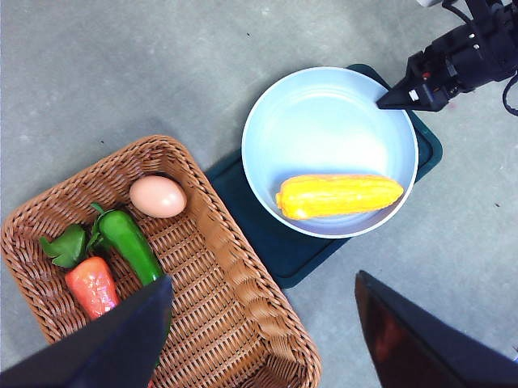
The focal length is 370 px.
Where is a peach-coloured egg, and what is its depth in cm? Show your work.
Position in the image: (158, 196)
Opposite edges: (129, 197), (187, 197)
Span in pixels = 187 - 129 = 58 px
True span: about 5.8 cm
Distance from the camera = focal length * true span / span in pixels = 370 * 5.8 / 58 = 37.0 cm
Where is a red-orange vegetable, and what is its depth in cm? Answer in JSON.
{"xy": [93, 286], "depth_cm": 35.8}
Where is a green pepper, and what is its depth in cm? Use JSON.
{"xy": [133, 246], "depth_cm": 37.4}
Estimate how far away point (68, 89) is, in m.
0.46
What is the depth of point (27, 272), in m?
0.35
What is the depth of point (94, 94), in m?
0.45
